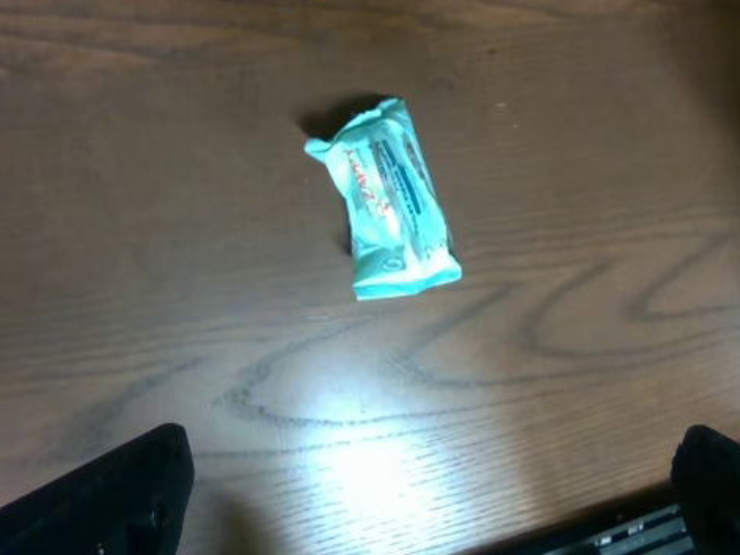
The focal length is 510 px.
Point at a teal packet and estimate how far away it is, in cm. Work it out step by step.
Pixel: (384, 198)
Endpoints: (351, 114), (413, 294)
Apparent size = sqrt((413 - 351)^2 + (294 - 114)^2) = 190 px
Physical size ≈ 11.8 cm
Depth = focal length * physical size / apparent size = 510 * 11.8 / 190 = 31.7 cm
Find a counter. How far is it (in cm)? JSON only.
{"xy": [679, 176], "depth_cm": 40.6}
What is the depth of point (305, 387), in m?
0.347
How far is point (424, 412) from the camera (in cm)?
37.2
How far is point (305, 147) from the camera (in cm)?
32.6
